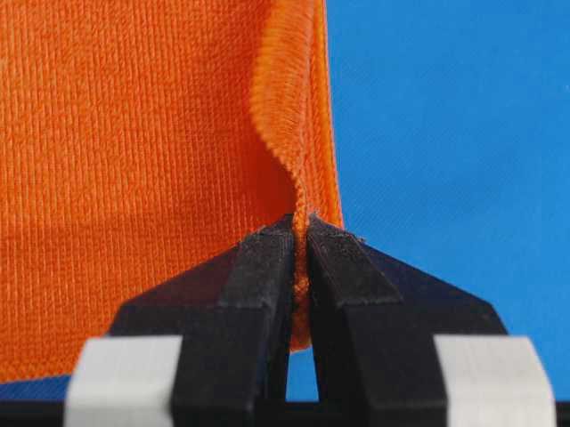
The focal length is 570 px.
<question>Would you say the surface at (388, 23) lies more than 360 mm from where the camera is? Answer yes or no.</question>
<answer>no</answer>
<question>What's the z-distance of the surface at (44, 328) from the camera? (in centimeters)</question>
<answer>It's 18.1 cm away.</answer>
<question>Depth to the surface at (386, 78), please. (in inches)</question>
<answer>It's 8.1 in away.</answer>
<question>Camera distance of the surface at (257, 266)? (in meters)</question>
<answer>It's roughly 0.102 m from the lens.</answer>
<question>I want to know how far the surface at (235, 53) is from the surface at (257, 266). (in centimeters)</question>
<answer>About 11.3 cm, straight-line.</answer>
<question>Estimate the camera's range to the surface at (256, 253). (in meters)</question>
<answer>Depth: 0.111 m.</answer>
